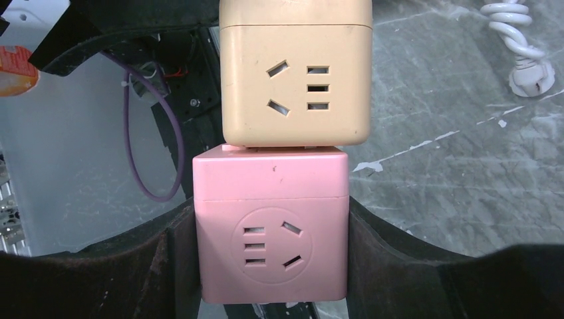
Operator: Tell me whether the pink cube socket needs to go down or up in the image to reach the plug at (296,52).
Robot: up
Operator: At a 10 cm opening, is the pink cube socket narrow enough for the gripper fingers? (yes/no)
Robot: yes
